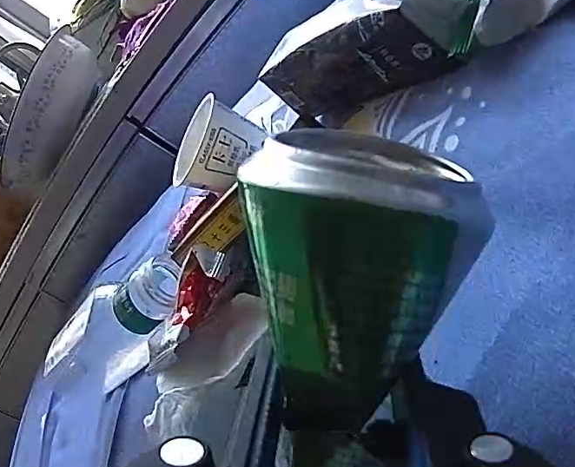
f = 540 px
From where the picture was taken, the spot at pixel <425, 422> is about 90 mm away.
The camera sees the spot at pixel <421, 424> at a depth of 89 mm.
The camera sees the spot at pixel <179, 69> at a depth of 819 mm.
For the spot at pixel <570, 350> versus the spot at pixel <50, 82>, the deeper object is the spot at pixel <50, 82>.
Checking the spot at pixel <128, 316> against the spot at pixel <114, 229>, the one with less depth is the spot at pixel <128, 316>.
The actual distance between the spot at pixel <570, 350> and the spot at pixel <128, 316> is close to 300 mm.
